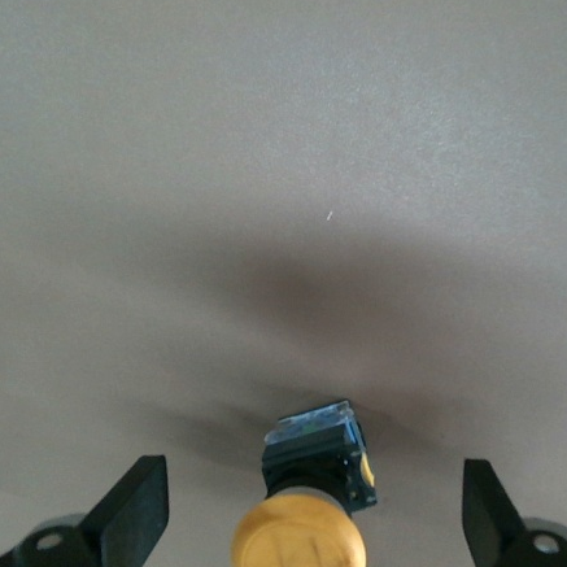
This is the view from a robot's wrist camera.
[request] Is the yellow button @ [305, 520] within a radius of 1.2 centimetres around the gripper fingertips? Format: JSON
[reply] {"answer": false}
